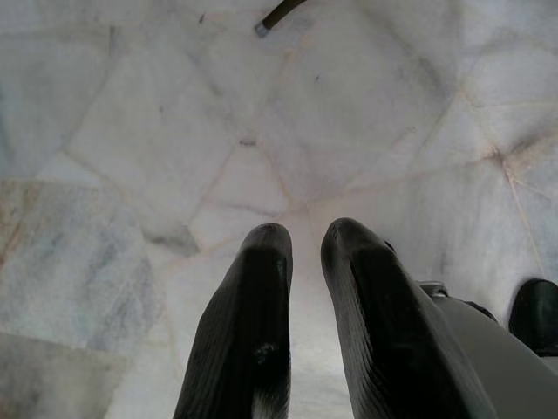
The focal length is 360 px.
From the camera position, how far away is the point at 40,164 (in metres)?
0.802

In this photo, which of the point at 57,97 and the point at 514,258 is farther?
the point at 57,97

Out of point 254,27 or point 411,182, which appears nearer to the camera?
point 411,182

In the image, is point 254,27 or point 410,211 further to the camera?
point 254,27

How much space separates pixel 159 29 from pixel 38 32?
1.076 ft

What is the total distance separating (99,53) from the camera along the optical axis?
83.1 centimetres

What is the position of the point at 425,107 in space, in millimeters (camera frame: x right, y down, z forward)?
(273, -194, 674)

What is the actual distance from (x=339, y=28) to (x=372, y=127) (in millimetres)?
216

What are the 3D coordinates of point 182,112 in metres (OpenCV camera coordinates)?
(-0.208, -0.204, 0.746)

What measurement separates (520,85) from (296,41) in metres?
0.432

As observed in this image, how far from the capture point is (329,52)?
2.329 ft

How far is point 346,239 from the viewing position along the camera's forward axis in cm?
8.1

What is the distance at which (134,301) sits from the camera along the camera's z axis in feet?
2.353

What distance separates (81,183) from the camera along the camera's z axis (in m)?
0.767

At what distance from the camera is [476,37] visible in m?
0.675

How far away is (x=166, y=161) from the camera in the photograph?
2.422 ft

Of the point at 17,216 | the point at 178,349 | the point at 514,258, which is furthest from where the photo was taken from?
the point at 17,216

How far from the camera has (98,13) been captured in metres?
0.846

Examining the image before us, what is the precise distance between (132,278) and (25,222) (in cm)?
28.6

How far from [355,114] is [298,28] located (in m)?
0.217

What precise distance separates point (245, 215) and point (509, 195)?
48.9cm

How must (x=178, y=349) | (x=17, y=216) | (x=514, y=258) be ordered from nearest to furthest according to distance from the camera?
(x=514, y=258)
(x=178, y=349)
(x=17, y=216)

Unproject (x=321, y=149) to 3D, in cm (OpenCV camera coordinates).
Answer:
(7.7, -11.7, 69.4)
